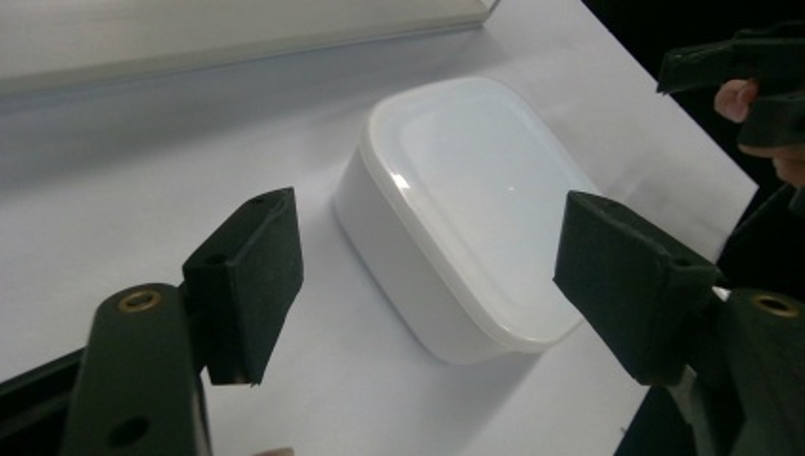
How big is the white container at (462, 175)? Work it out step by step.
True span ≈ 12.1 cm
Edge pixels: (390, 98), (559, 339)
Span in the image = √((559 - 390)² + (339 - 98)²) = 294 px
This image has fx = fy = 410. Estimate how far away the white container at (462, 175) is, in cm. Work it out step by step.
Distance = focal length × true span / span in the image = 410 × 12.1 / 294 = 16.9 cm
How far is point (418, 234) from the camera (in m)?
0.16
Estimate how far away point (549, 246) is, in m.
0.18
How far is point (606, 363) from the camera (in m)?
0.25
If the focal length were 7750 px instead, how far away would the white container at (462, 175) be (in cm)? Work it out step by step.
Distance = focal length × true span / span in the image = 7750 × 12.1 / 294 = 319.0 cm
